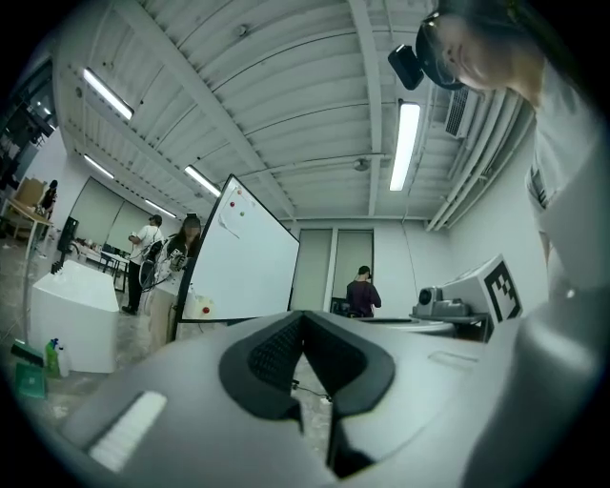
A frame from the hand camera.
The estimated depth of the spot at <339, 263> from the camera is 2.66 meters.
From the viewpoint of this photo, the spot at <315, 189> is 2.33 meters away.
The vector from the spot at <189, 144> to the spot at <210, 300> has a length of 2.40 meters.
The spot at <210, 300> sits 0.62 meters from the camera.
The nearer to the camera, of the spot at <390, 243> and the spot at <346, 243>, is the spot at <390, 243>.
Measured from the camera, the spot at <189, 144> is 1.57 meters away.
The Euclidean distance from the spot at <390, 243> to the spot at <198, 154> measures 3.59 meters.
